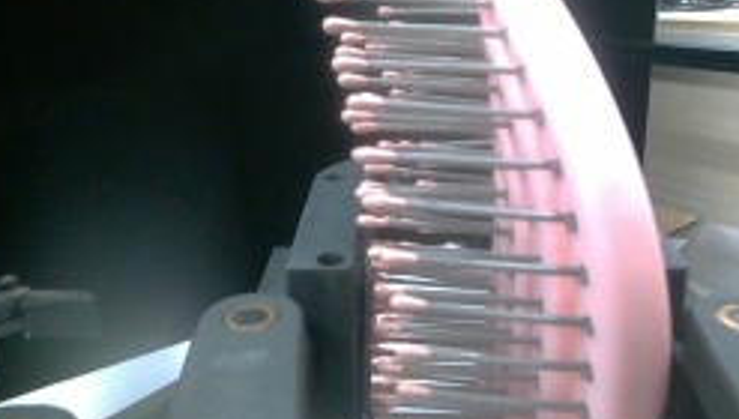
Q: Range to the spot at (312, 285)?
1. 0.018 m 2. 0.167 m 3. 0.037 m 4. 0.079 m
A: 4
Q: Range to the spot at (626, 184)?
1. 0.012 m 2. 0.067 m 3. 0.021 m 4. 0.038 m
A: 2
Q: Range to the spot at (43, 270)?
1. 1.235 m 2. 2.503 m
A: 1
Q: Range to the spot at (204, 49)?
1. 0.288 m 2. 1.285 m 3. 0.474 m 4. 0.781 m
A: 2
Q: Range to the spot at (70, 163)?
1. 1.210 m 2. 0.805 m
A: 1
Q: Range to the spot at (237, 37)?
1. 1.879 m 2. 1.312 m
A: 2
